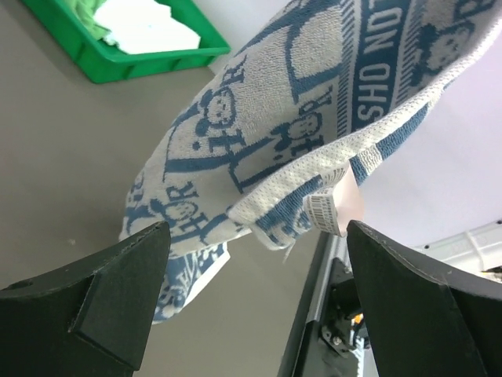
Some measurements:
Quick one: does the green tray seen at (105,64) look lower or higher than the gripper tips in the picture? Higher.
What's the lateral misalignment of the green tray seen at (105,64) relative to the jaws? Left 21.3 centimetres.
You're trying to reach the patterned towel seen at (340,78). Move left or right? Right.
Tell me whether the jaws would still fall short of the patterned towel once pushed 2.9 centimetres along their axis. Yes.
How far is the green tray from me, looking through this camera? 42.4 centimetres.
